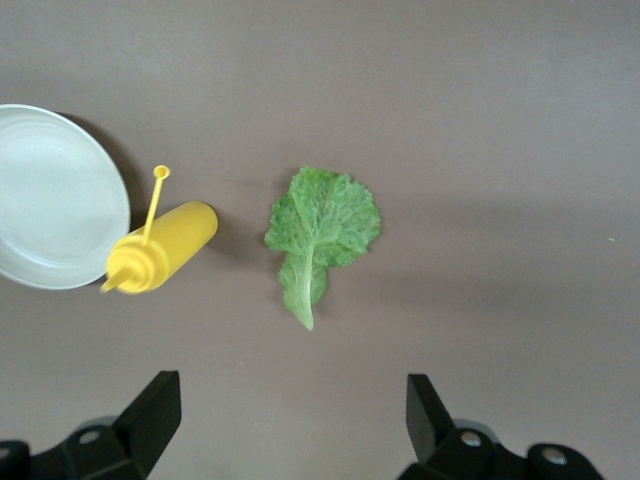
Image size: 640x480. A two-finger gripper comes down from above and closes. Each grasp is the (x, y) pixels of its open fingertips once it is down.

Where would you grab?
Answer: [[89, 245], [191, 271]]

